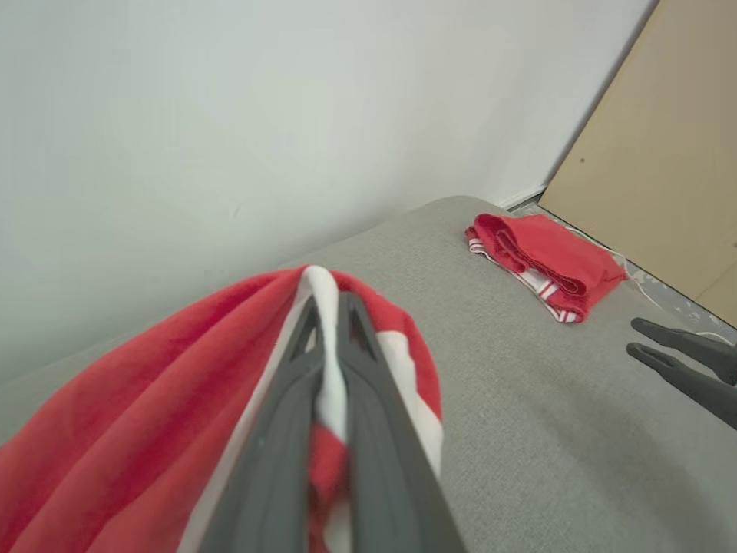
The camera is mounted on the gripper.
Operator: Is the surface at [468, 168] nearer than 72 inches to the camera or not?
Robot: Yes.
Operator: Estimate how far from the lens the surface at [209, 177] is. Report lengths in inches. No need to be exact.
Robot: 15 inches.
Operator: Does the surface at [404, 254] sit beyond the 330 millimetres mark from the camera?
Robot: Yes.
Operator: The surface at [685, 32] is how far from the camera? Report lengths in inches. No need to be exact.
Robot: 37 inches.
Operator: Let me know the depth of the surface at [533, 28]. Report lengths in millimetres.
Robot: 655 millimetres.
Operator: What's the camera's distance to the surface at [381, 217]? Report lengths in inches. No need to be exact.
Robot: 26 inches.
